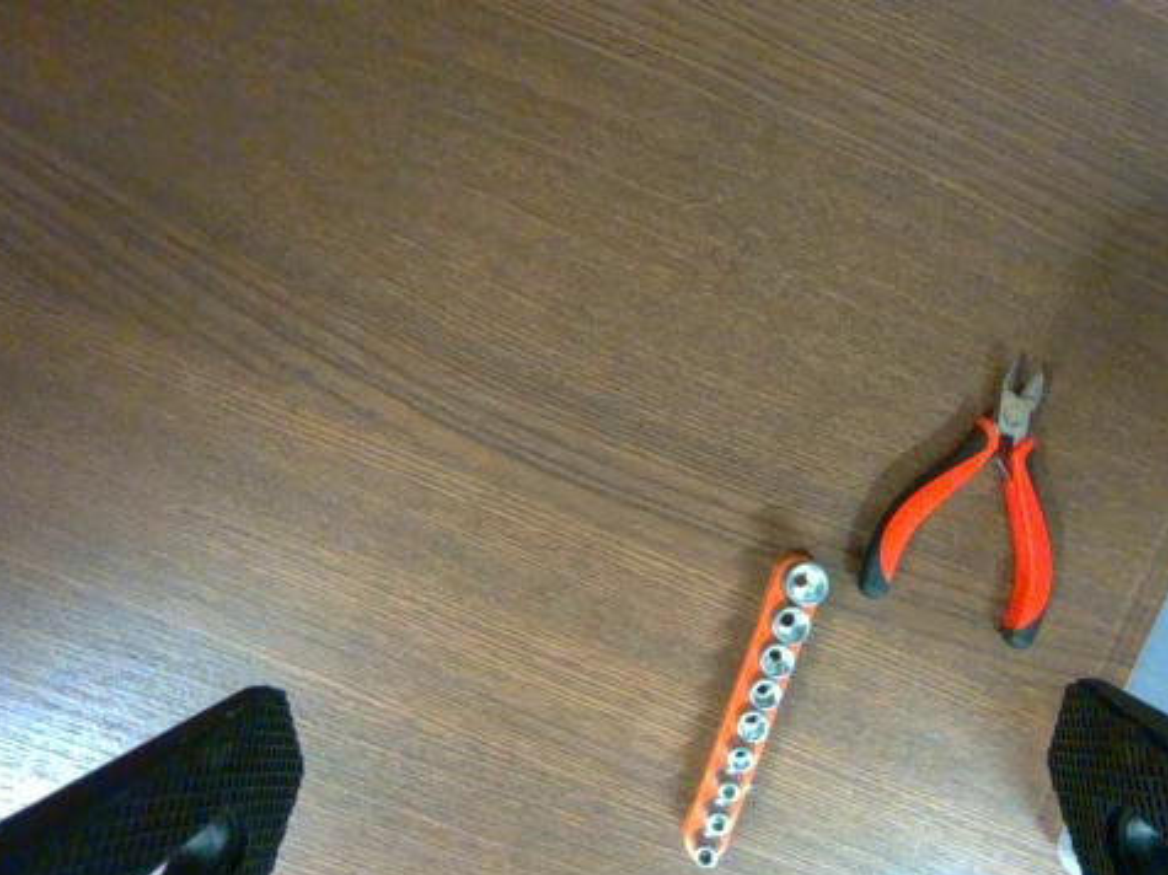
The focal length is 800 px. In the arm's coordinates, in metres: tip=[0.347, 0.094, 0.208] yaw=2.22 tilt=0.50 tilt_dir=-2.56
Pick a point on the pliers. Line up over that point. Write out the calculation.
Pliers: pixel (999, 443)
Where the gripper would land: (658, 555)
Error right in the picture ~ 0.134 m
Error up in the picture ~ 0.044 m
Picture right, in the arm's axes = (cos(yaw), sin(yaw)) = (cos(2.22), sin(2.22)) = (-0.605, 0.797)
Picture up, in the arm's axes = (-sin(yaw), cos(yaw)) = (-0.797, -0.605)
Move = error right * picture right + error up * picture up = 0.134 * (-0.605, 0.797) + 0.044 * (-0.797, -0.605) = (-0.116, 0.080) m
Target = tip + move = (0.347, 0.094) + (-0.116, 0.080) = (0.231, 0.174) m
Length of the move = sqrt((-0.116)**2 + 0.080**2) = 0.141 m
Lined up before moving (within 0.02 m)? 0.141 >= 0.02, so no
